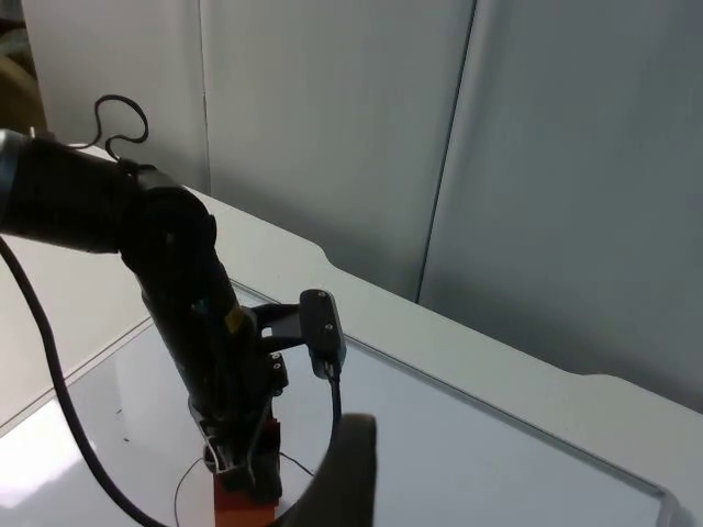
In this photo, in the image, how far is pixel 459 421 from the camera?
0.706 meters

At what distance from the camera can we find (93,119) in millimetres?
1170

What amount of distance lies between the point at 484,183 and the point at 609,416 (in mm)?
297

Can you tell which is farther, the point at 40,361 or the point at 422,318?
the point at 422,318

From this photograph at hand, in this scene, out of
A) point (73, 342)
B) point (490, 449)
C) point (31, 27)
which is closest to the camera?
point (490, 449)

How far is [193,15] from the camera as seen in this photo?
0.926 meters

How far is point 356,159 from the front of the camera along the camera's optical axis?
890mm

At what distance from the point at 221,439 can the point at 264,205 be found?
2.067 feet

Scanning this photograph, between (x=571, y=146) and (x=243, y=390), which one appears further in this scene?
(x=571, y=146)

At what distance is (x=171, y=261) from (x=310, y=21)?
538 millimetres

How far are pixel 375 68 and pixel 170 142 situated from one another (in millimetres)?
428

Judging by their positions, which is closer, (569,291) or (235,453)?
(235,453)

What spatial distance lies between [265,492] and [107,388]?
27.3 cm

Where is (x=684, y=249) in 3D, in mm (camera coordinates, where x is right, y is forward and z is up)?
(347, 701, 34)

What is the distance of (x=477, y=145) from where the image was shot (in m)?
0.777

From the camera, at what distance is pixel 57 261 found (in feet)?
2.826

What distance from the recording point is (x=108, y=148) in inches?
45.50

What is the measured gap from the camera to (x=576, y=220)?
75.3cm

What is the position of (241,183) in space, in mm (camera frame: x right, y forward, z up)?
(-171, 1046, 155)

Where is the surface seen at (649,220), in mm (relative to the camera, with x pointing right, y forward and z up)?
(313, 707, 66)

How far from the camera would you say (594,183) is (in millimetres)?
721

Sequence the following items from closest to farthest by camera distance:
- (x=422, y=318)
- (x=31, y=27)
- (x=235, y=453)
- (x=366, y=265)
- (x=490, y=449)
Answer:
(x=235, y=453)
(x=490, y=449)
(x=422, y=318)
(x=366, y=265)
(x=31, y=27)

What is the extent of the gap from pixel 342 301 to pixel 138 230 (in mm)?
494
